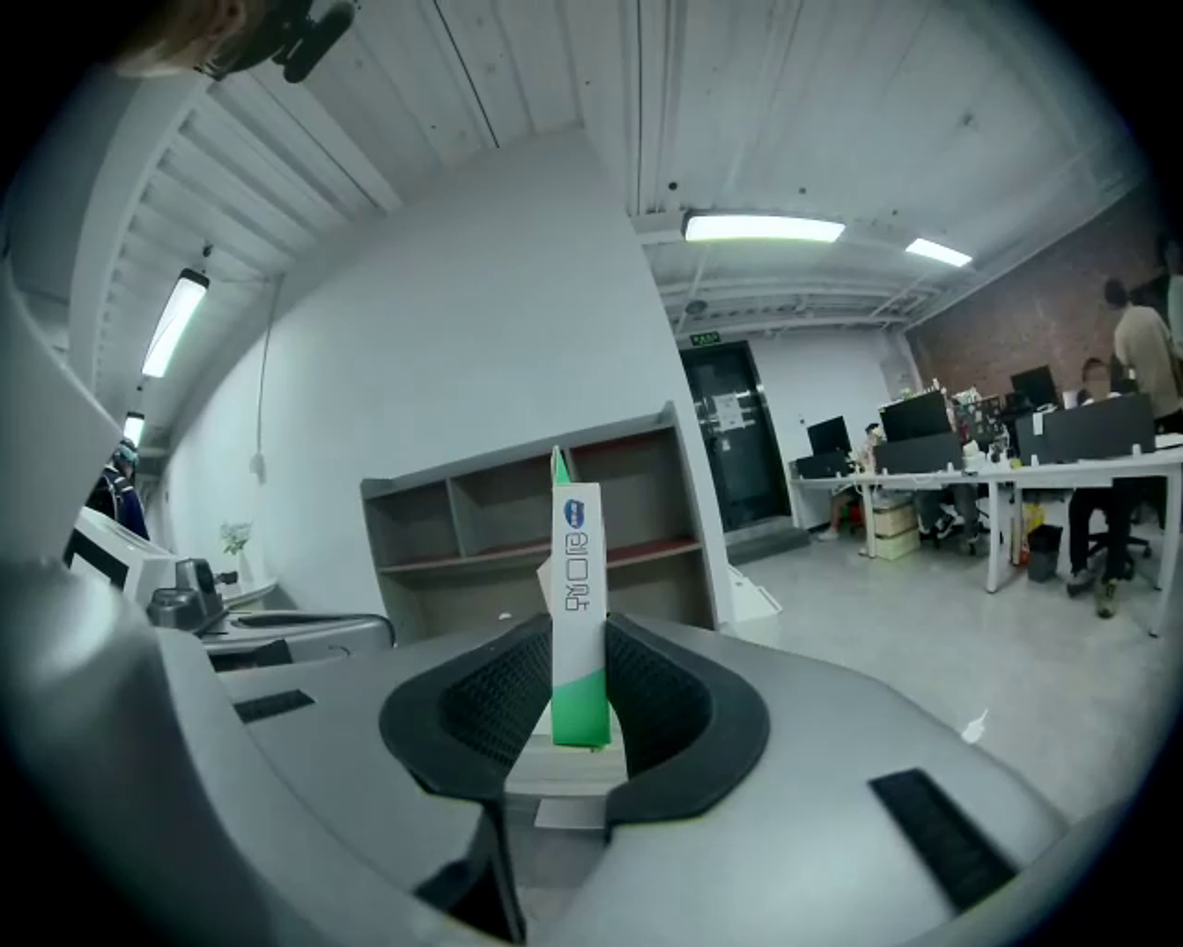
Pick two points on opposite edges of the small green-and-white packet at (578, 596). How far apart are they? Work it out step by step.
Physical span: about 2.2 cm
Edge pixels: (549, 597), (605, 596)
Span in pixels = sqrt((605 - 549)^2 + (597 - 596)^2) = 56 px
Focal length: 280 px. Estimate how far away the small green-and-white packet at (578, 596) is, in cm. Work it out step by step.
Depth = focal length * physical span / span in pixels = 280 * 2.2 / 56 = 11.0 cm
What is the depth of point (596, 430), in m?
0.729
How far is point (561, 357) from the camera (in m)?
0.754
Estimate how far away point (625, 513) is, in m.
0.719
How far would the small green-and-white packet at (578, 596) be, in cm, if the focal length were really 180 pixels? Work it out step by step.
Depth = focal length * physical span / span in pixels = 180 * 2.2 / 56 = 7.1 cm
